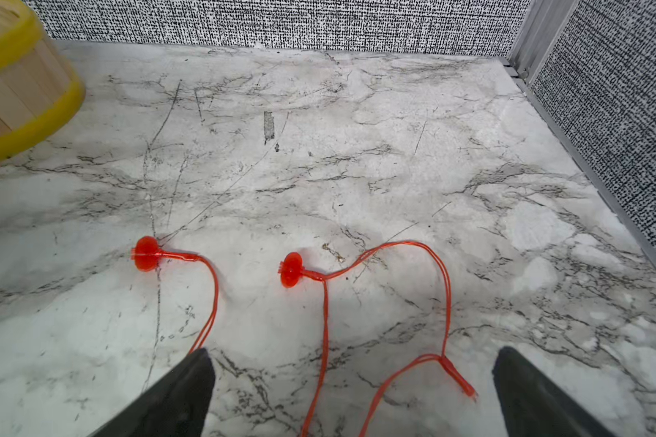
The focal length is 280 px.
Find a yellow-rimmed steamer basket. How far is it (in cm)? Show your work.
Location: (22, 91)
Endpoints: (21, 1), (21, 151)
Span in pixels = 151 - 1 = 150 px
True span ≈ 12.1 cm
Depth = focal length * true span / span in pixels = 280 * 12.1 / 150 = 22.6 cm
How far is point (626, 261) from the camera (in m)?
0.208
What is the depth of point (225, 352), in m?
0.154
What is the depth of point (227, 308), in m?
0.168
